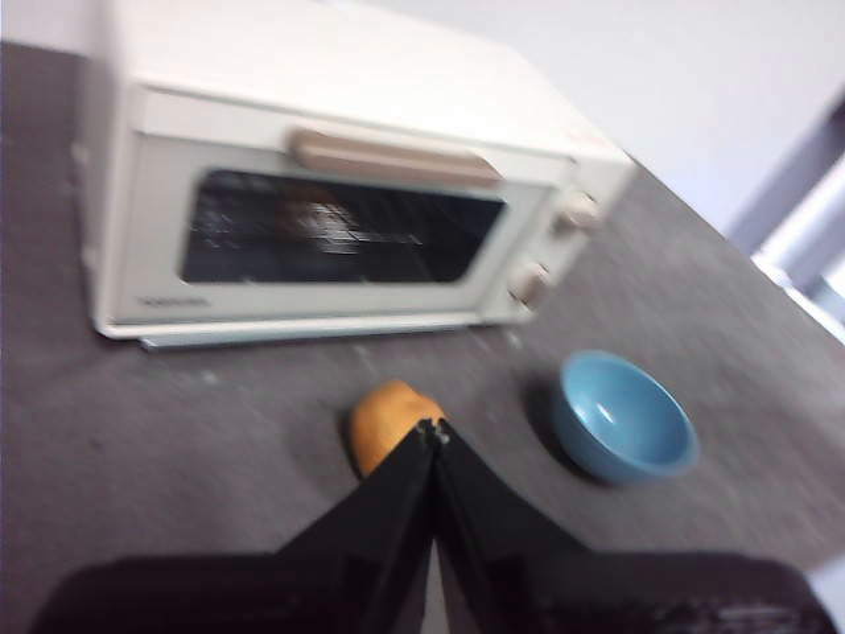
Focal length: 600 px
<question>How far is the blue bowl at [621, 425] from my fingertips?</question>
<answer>I estimate 0.441 metres.</answer>
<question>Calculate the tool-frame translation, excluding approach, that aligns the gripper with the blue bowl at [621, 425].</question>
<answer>Move the gripper 0.164 metres to the right and 0.203 metres down.</answer>
